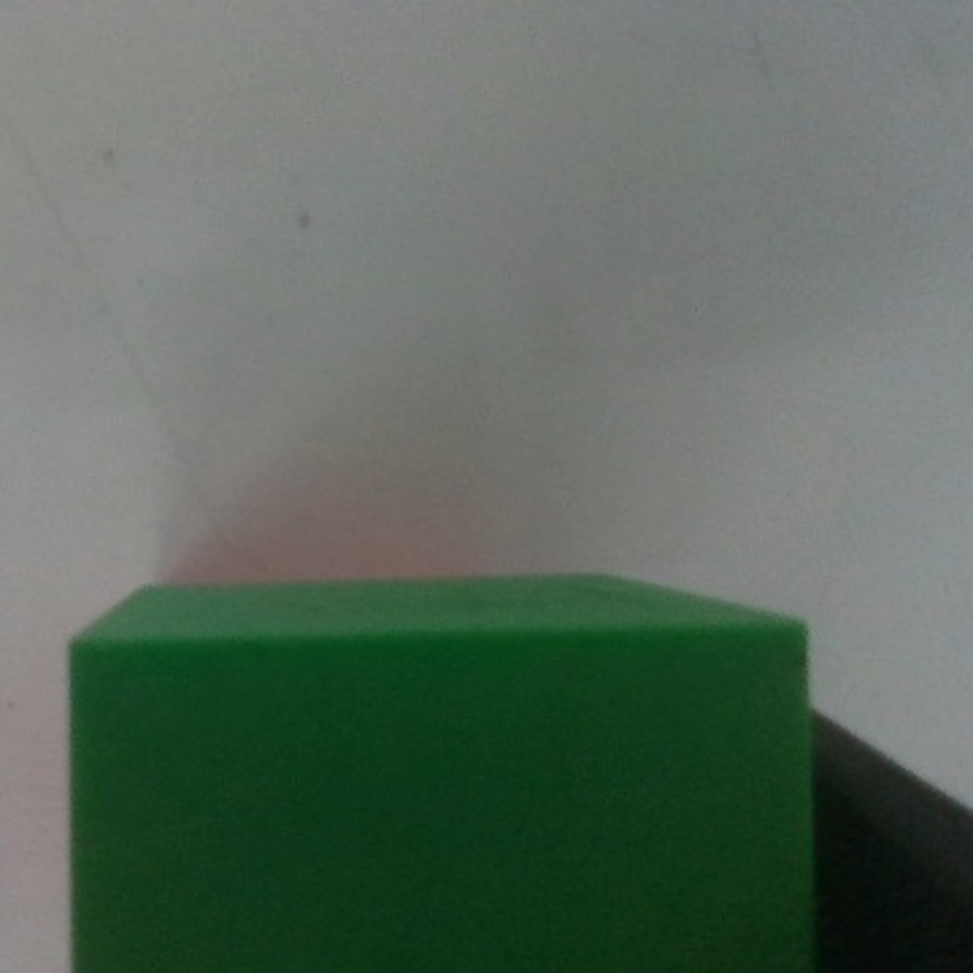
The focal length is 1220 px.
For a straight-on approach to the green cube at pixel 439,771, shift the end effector 0.1 in right and 0.7 in up.
